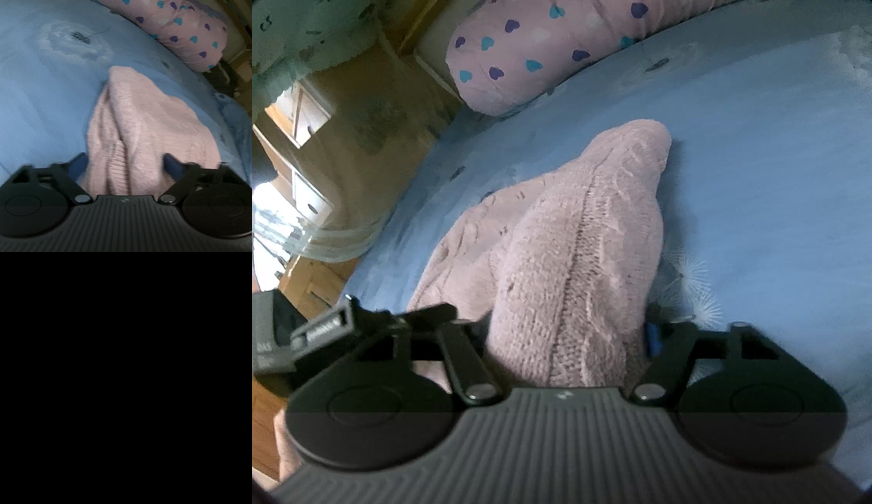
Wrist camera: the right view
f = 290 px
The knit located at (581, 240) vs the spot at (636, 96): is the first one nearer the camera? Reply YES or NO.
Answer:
YES
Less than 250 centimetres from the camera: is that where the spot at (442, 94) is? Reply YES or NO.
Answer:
YES
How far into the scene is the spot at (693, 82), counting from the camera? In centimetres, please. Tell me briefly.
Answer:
Looking through the camera, the spot at (693, 82) is about 27.8 centimetres away.
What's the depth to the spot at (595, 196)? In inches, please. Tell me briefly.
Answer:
Measured from the camera, the spot at (595, 196) is 4.9 inches away.
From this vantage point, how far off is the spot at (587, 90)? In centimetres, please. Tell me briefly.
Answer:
The spot at (587, 90) has a depth from the camera of 52.4 centimetres.
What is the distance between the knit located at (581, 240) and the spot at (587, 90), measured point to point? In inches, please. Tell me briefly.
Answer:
The distance from the knit located at (581, 240) to the spot at (587, 90) is 20.1 inches.
